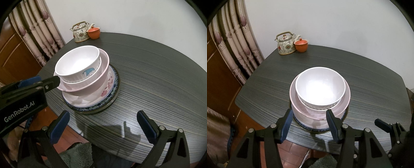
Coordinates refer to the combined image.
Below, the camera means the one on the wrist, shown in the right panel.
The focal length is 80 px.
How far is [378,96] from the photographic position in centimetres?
27.0

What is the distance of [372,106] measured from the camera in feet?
0.815

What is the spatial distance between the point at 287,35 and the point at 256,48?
48.1 cm

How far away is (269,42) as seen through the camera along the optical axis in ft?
2.031

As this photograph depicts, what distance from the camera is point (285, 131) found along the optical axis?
7.6cm

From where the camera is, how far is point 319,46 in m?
0.531

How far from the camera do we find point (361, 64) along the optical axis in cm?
40.4

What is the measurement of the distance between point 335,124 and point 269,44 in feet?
2.841

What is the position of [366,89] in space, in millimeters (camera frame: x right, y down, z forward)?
(262, 4, 300)

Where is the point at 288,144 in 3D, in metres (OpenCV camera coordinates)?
(-0.229, 0.596, 0.669)

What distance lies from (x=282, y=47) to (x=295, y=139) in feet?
1.673

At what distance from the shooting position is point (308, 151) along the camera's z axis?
57.6 centimetres

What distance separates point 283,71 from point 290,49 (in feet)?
0.638

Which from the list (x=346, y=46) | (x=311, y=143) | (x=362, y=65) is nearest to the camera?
(x=311, y=143)

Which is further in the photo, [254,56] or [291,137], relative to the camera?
[254,56]

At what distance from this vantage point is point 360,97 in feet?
0.917

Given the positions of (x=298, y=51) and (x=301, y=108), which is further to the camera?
(x=298, y=51)
